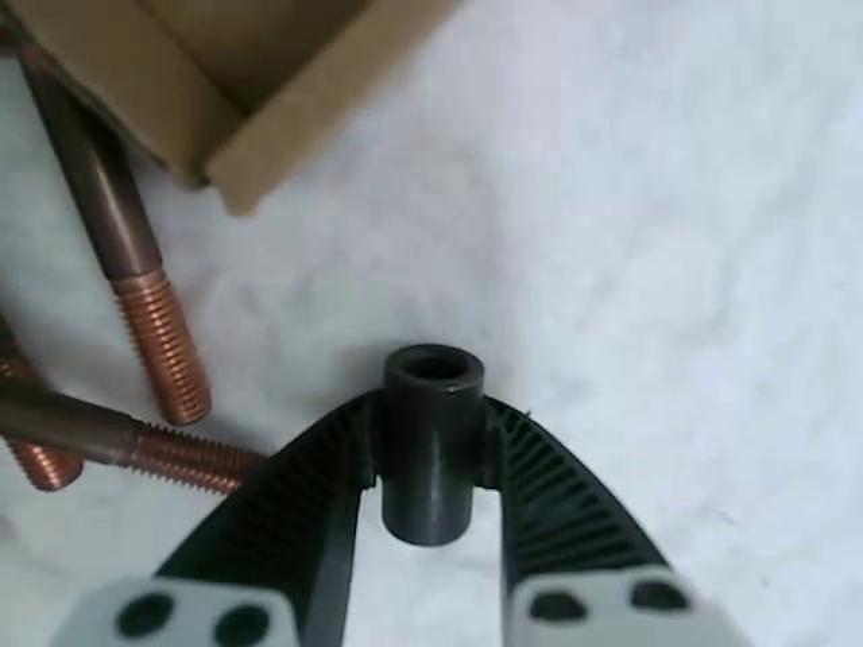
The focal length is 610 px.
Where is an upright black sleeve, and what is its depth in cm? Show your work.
Position in the image: (432, 445)
Opposite edges: (422, 545), (439, 346)
Size in the image = √((439 - 422)² + (545 - 346)²) = 200 px
Real size ≈ 3.9 cm
Depth = focal length × real size / size in the image = 610 × 3.9 / 200 = 11.9 cm
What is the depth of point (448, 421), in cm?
10.9
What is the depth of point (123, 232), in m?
0.097
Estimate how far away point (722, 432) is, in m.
0.128
